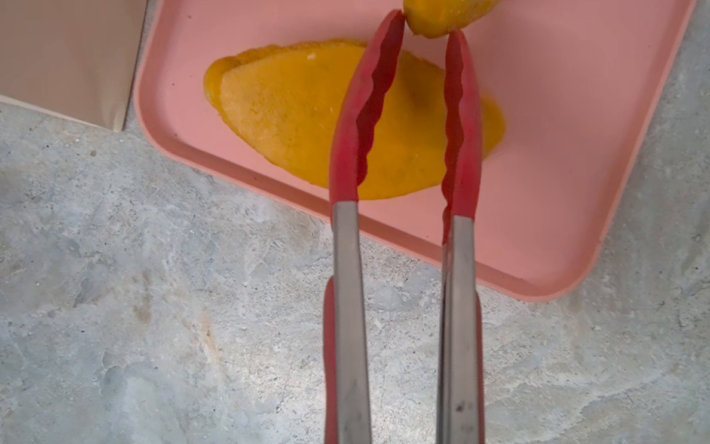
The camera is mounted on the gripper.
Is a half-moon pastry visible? Yes.
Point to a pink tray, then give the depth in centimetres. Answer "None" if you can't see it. column 597, row 53, 21 centimeters
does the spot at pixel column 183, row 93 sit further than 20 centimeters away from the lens Yes.
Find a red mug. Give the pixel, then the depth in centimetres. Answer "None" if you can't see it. None
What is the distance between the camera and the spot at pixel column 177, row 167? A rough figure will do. About 26 centimeters.
